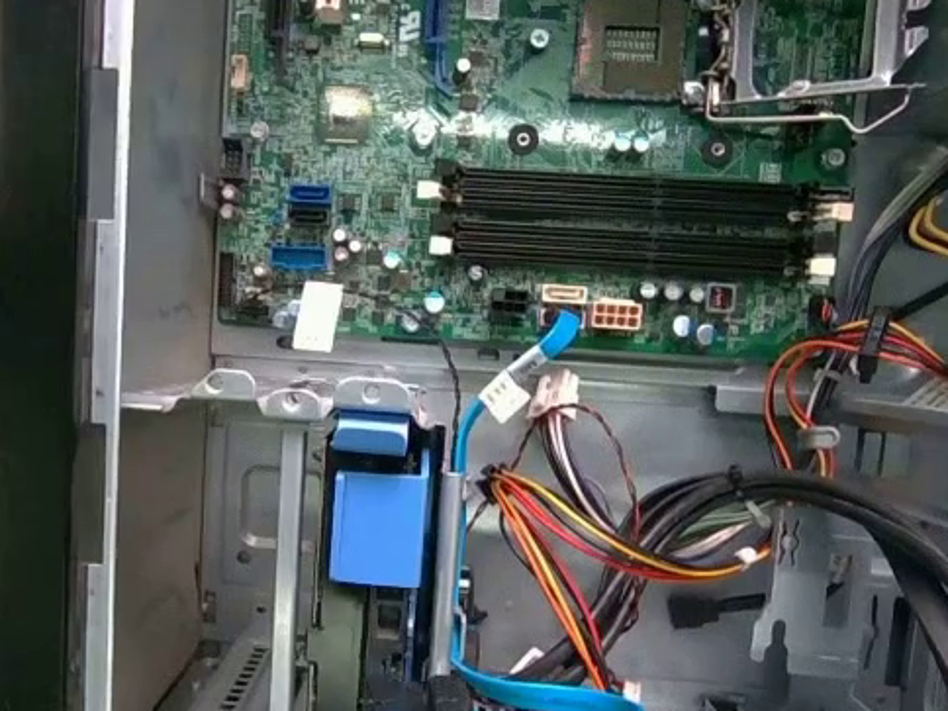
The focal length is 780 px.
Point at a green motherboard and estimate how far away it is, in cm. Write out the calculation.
Pixel: (465, 140)
Endpoints: (226, 116), (848, 147)
Apparent span = sqrt((848 - 226)^2 + (147 - 116)^2) = 623 px
True span ≈ 24.3 cm
Distance = focal length * true span / apparent span = 780 * 24.3 / 623 = 30.4 cm
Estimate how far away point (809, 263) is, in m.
0.282
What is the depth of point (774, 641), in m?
0.275
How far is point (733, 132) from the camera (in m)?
0.298
